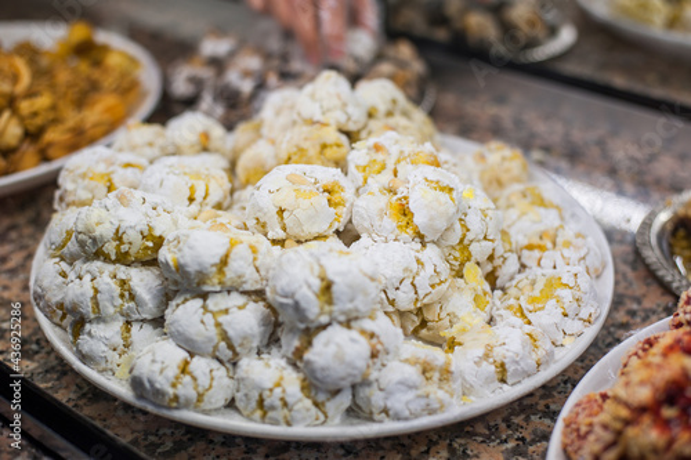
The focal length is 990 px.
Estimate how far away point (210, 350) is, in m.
0.470
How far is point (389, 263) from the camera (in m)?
0.494
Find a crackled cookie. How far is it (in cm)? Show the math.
Location: (342, 350)
Edge pixels: (284, 354), (402, 340)
Span in the image = √((402 - 284)² + (354 - 340)²) = 119 px
True span ≈ 5.5 cm
Distance from the camera = focal length × true span / span in the image = 990 × 5.5 / 119 = 45.8 cm
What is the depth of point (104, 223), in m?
0.496
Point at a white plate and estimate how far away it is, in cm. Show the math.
Location: (364, 426)
Edge pixels: (94, 384), (608, 297)
Span in the image = √((608 - 94)² + (384 - 297)²) = 521 px
True span ≈ 25.0 cm
Distance from the camera = focal length × true span / span in the image = 990 × 25.0 / 521 = 47.5 cm
